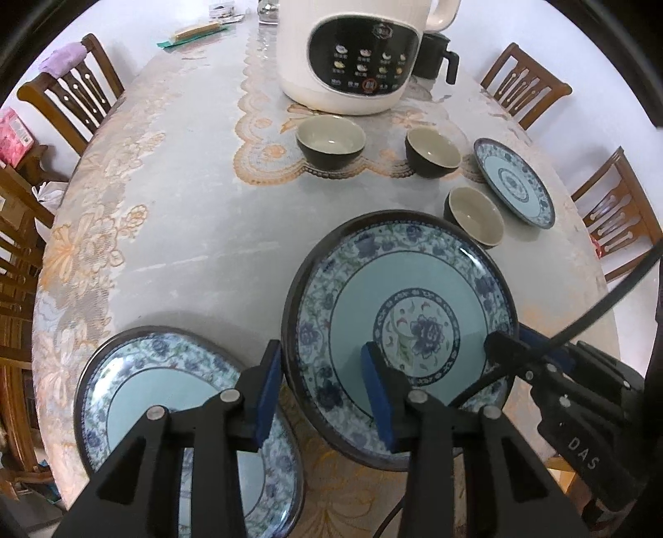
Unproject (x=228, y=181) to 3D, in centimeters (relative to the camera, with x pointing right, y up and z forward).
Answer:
(-8.1, 8.8, 19.9)

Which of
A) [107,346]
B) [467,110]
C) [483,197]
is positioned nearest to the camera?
[107,346]

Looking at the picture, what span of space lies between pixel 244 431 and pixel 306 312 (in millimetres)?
69

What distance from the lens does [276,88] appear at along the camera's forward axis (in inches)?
10.35

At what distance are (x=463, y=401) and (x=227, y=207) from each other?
21.5 cm

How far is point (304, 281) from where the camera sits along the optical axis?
0.124m

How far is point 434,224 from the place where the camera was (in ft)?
0.468

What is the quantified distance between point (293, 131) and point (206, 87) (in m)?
0.192

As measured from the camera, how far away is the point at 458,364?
12.7cm

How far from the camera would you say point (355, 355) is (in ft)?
0.410

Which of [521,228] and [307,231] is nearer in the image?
[307,231]

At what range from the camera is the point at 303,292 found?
0.124 metres

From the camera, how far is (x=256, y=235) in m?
0.183

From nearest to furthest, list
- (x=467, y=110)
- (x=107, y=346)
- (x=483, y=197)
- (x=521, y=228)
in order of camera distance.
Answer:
(x=107, y=346) → (x=483, y=197) → (x=521, y=228) → (x=467, y=110)

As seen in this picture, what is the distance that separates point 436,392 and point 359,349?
53 mm

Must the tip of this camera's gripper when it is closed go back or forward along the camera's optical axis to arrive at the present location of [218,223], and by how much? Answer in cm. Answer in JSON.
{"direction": "forward", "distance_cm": 5.3}

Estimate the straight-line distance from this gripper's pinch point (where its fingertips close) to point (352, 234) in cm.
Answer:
6.4

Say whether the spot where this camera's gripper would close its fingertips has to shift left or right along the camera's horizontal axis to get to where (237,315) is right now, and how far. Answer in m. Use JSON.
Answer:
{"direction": "left", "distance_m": 0.055}

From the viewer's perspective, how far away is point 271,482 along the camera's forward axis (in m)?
0.115

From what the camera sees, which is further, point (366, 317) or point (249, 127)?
point (249, 127)

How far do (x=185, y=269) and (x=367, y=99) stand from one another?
0.239 metres

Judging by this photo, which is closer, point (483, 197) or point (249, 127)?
point (483, 197)

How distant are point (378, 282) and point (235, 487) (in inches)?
4.61

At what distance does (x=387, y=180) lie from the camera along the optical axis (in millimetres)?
215

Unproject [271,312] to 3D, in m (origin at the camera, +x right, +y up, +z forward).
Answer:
(-0.033, -0.019, 0.165)

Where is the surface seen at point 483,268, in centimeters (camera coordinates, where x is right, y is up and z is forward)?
(10.4, 0.9, 13.9)

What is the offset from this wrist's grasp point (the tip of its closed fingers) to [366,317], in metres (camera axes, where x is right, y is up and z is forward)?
(0.024, 0.017, 0.000)
